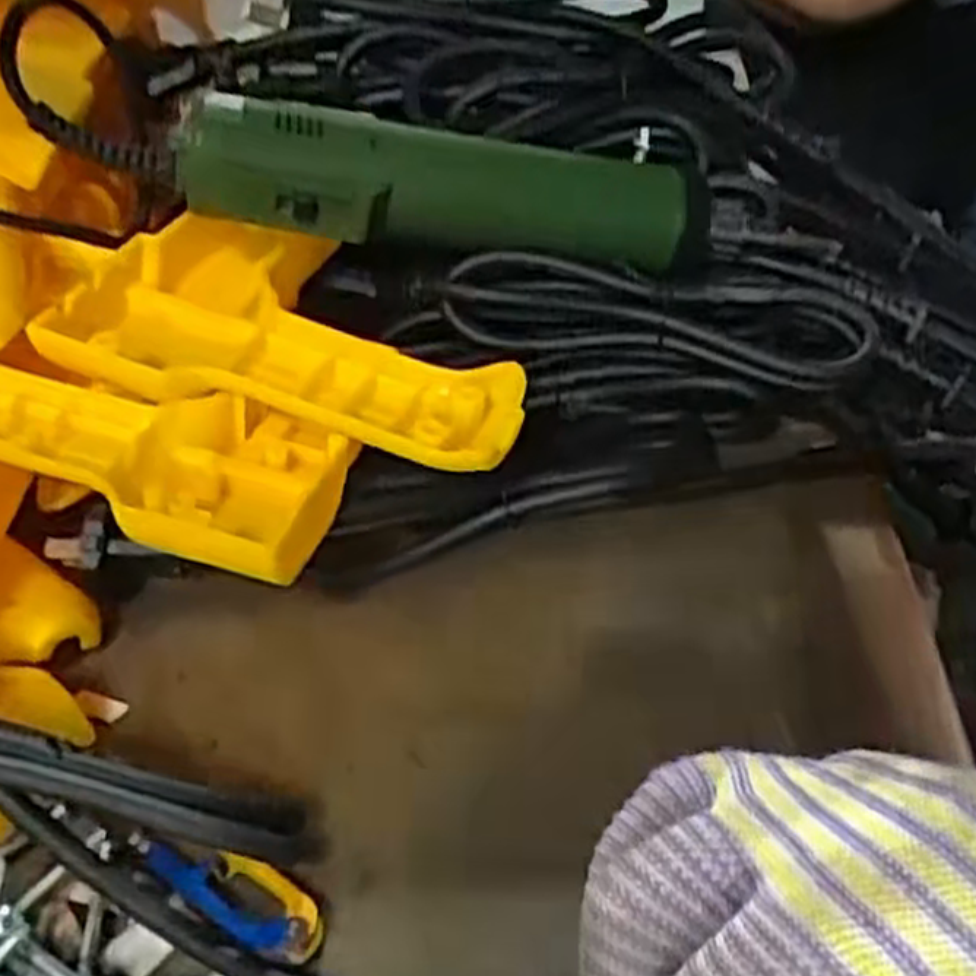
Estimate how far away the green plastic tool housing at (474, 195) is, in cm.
38.2
